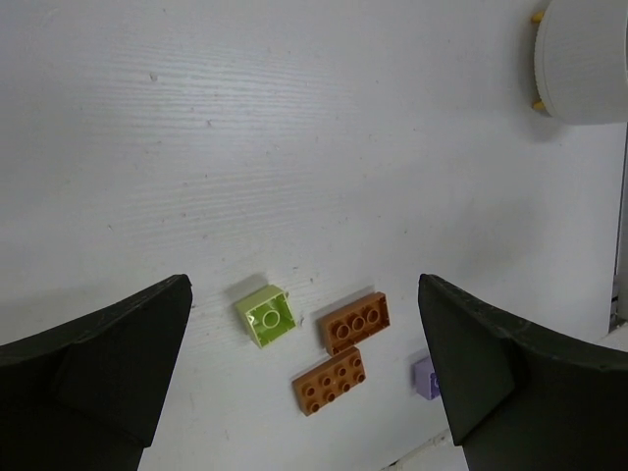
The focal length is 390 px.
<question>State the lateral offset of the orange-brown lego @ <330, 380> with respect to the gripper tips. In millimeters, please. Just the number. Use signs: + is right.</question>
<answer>17</answer>
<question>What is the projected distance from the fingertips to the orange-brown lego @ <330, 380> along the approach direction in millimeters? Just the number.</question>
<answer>28</answer>
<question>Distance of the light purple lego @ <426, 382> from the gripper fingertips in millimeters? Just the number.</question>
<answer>275</answer>
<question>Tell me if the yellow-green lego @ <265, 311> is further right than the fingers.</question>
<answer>No.</answer>
